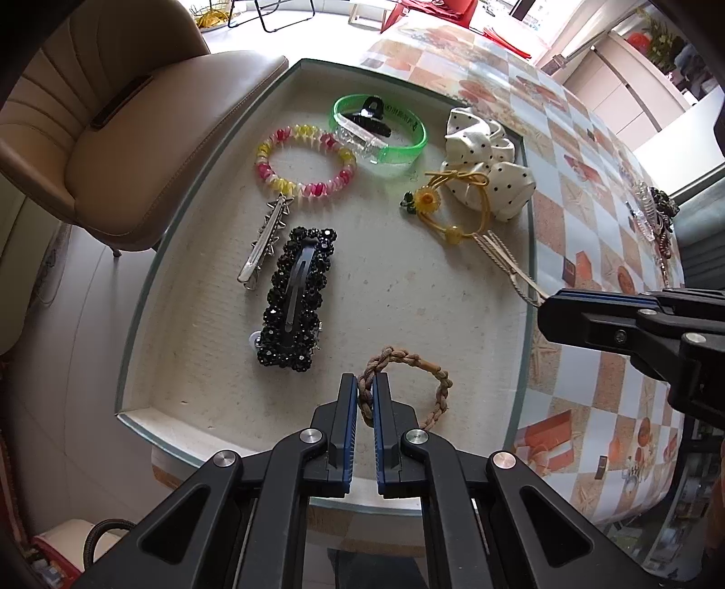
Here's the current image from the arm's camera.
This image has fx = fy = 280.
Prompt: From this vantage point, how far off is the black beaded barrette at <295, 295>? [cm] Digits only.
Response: 13.8

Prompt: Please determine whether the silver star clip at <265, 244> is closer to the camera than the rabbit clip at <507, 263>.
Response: No.

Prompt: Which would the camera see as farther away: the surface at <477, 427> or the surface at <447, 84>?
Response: surface at <447, 84>

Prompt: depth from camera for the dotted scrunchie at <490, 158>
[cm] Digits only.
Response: 16.1

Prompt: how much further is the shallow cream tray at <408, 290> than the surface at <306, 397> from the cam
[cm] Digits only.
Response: 2.2

